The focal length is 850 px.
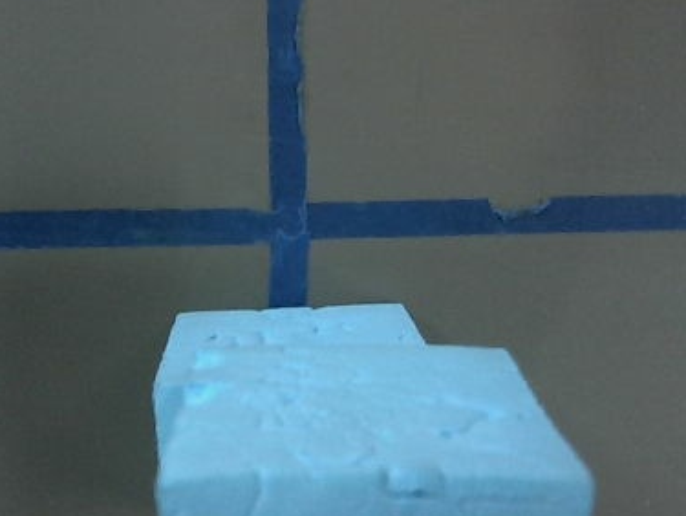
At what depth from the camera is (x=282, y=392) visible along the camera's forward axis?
0.462 ft

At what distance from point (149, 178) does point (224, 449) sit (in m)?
0.11

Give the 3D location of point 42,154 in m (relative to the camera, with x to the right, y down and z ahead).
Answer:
(-0.078, -0.027, 0.215)

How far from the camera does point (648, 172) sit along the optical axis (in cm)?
23.4

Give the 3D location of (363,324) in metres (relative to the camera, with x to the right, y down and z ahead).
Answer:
(0.005, 0.017, 0.222)

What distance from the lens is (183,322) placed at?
0.724 ft

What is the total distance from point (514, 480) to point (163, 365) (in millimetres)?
115

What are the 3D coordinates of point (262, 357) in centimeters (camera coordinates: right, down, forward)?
(-1.5, 1.8, 15.5)

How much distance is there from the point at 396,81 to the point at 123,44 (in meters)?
0.07

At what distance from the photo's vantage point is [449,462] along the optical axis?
0.396 feet

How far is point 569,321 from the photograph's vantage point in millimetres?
239

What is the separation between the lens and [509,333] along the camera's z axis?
23.8 centimetres

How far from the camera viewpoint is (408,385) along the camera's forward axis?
146 millimetres

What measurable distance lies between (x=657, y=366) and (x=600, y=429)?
0.077 ft

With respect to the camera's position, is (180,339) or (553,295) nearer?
(180,339)

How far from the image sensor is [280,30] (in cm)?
21.7

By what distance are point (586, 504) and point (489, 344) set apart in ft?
0.39

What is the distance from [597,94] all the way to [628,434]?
96mm

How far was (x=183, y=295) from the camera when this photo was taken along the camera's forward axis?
0.23 m

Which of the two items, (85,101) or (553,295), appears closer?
(85,101)
